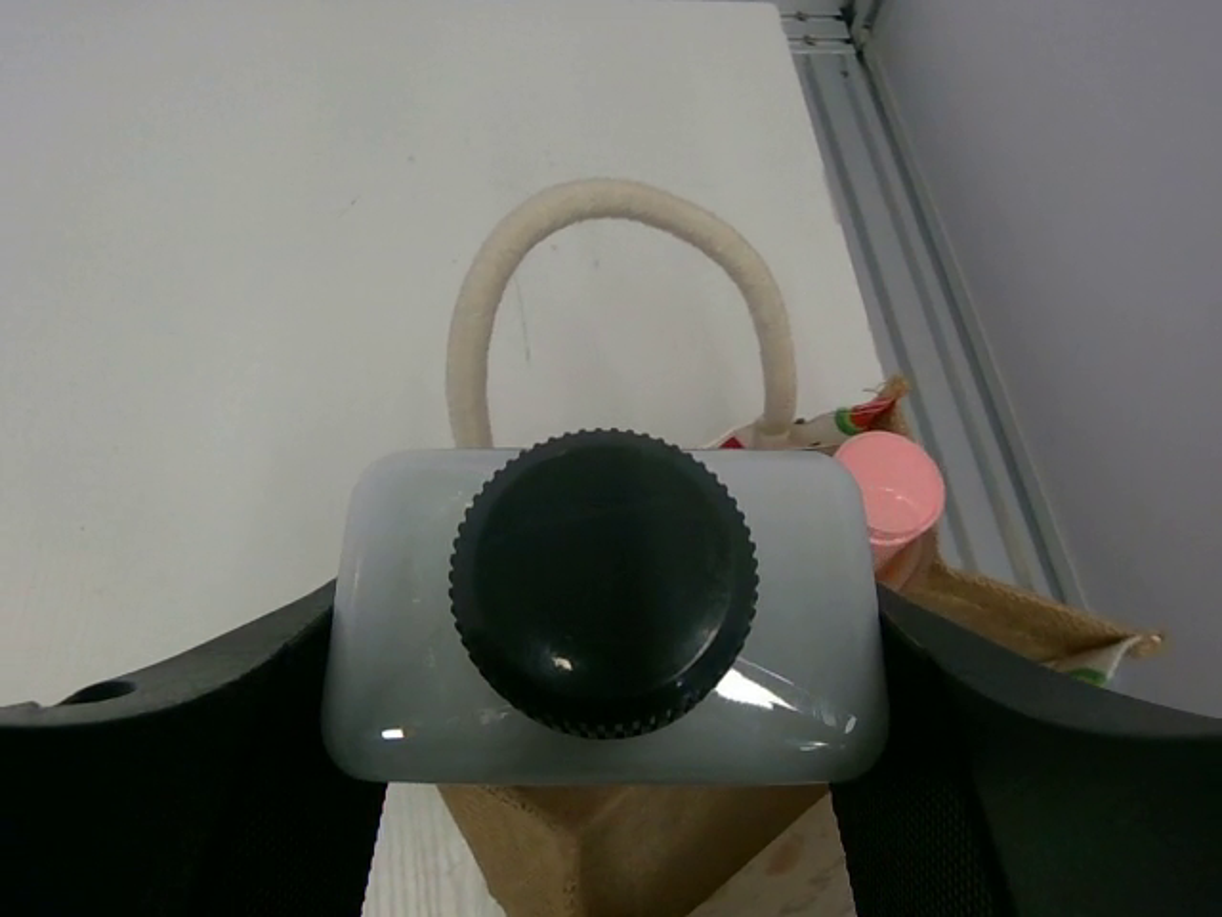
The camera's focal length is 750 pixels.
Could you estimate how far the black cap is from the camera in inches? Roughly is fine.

Approximately 3 inches.

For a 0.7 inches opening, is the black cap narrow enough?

No.

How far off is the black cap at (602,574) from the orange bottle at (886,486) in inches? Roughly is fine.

Best guess: 5 inches.

